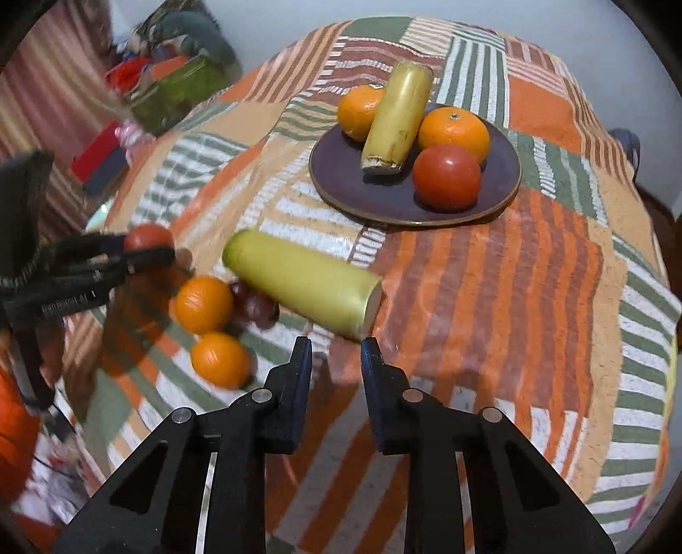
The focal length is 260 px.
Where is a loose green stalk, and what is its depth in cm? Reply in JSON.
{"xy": [302, 284], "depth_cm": 13.6}
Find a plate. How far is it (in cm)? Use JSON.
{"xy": [502, 192], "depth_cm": 15.9}
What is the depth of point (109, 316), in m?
0.180
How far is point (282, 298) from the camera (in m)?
0.146
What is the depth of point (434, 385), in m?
0.119
